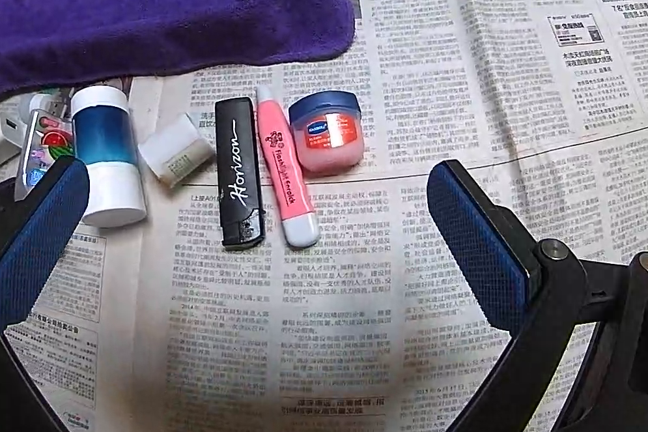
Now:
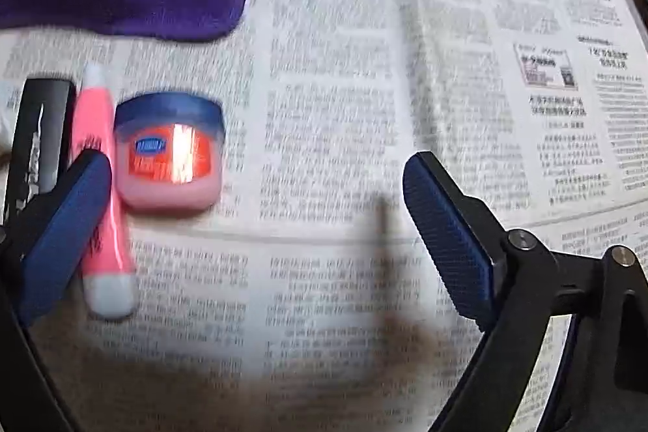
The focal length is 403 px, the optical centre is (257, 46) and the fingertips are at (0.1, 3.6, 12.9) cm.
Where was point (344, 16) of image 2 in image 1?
[423, 21]
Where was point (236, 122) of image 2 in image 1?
[365, 105]
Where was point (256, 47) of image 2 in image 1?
[369, 54]
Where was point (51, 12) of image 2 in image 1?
[216, 56]
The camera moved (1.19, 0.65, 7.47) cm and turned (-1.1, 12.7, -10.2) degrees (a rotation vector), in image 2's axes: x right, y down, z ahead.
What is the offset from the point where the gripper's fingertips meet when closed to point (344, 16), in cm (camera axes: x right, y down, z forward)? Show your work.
In image 1: (423, 21)
Lens distortion: too large to triangulate
Depth by eye ~ 16.7 cm
Right of the camera = (x - centre x) * depth / focal length = (344 - 257) * 16.7 / 403 = 3.6 cm
Down from the camera = (y - centre y) * depth / focal length = (16 - 46) * 16.7 / 403 = -1.2 cm
From the fingertips = (right, down, depth) - fingertips = (3.6, -1.2, 16.7) - (0.1, 3.6, 12.9) = (3.5, -4.8, 3.8) cm
Is that point where the fingertips would close? no
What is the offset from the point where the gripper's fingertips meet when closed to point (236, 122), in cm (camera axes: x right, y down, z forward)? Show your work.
In image 1: (365, 105)
Lens distortion: too large to triangulate
Depth by eye ~ 14.0 cm
Right of the camera = (x - centre x) * depth / focal length = (236 - 257) * 14.0 / 403 = -0.7 cm
Down from the camera = (y - centre y) * depth / focal length = (122 - 46) * 14.0 / 403 = 2.6 cm
From the fingertips = (right, down, depth) - fingertips = (-0.7, 2.6, 14.0) - (0.1, 3.6, 12.9) = (-0.8, -1.0, 1.1) cm
Is that point where the fingertips would close? maybe
